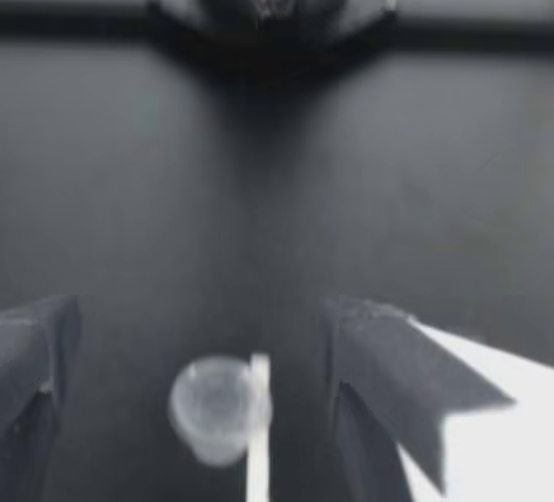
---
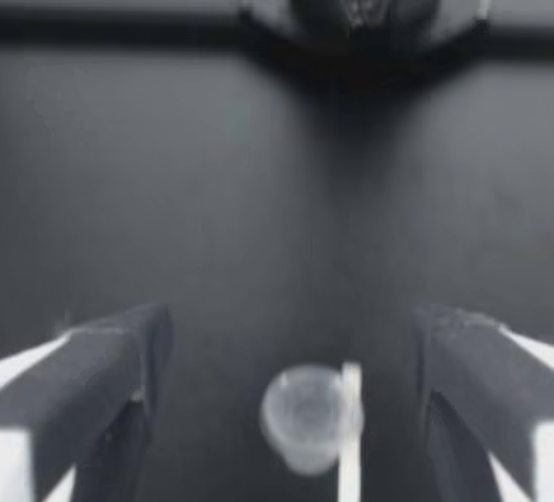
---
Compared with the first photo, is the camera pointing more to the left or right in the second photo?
Left

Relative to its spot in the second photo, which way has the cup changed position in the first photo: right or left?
Left

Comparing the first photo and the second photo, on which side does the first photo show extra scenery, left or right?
Right

